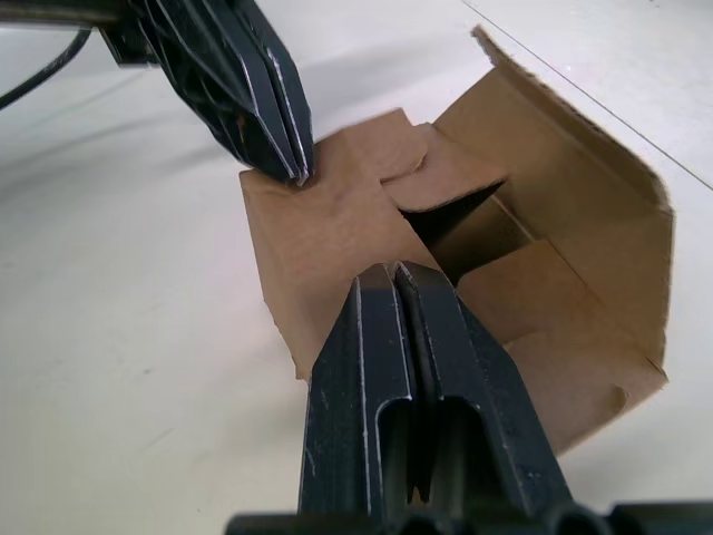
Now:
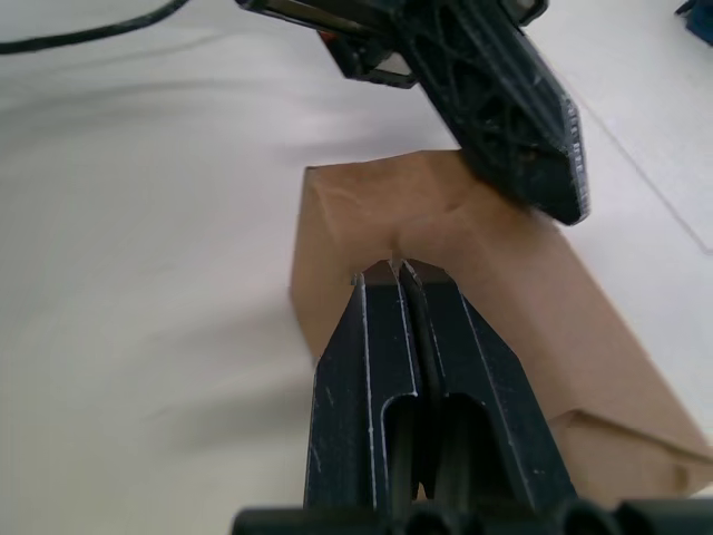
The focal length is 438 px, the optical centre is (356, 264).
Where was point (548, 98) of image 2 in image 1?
moved
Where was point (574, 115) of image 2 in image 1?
moved
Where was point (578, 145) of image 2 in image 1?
moved
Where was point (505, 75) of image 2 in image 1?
moved
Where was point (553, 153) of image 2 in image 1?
moved
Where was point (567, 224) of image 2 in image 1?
moved
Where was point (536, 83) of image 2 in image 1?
moved
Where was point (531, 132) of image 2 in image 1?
moved
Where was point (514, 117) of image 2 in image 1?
moved
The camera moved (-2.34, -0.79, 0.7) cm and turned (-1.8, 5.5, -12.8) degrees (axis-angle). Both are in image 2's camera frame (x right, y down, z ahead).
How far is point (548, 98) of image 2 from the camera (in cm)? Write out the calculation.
Match in image 1: it moved, so can't triangulate
Depth by eye ≈ 10.8 cm
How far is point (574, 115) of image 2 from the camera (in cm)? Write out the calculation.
Match in image 1: it moved, so can't triangulate
Depth by eye ≈ 11.0 cm
